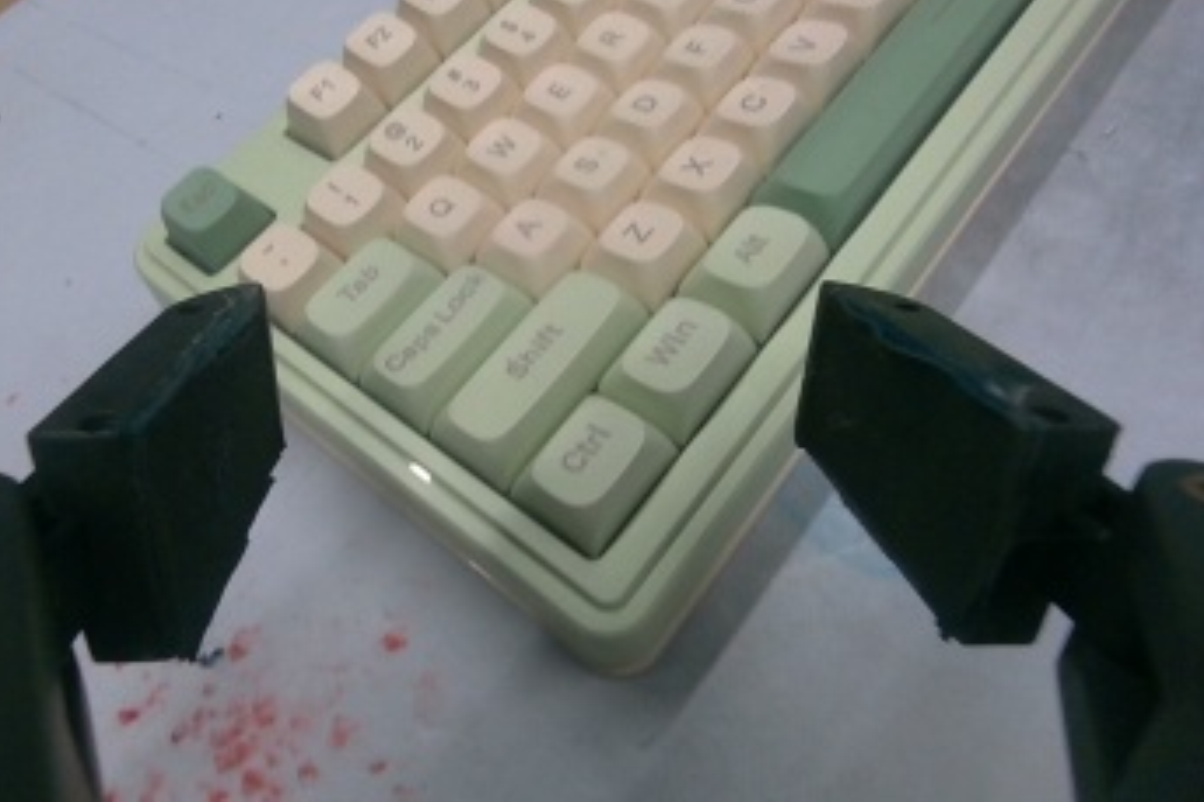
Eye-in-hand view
Along the image's vertical axis, the green space bar is displaced from the Ctrl key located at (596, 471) in this direction: up.
Carrying the Ctrl key to the green space bar means a horizontal move to the right in the frame.
In this shot, the vertical image direction of the Ctrl key with respect to the keyboard located at (540, 211) is down.
Moving the green space bar over to the keyboard located at (540, 211) requires a horizontal shift in the frame to the left.
